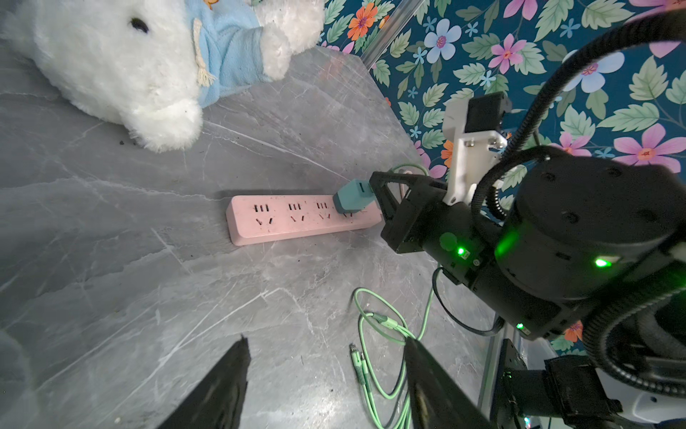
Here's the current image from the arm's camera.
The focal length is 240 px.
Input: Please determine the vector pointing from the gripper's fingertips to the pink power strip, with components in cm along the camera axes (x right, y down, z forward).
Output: (-7.2, -4.8, 15.7)
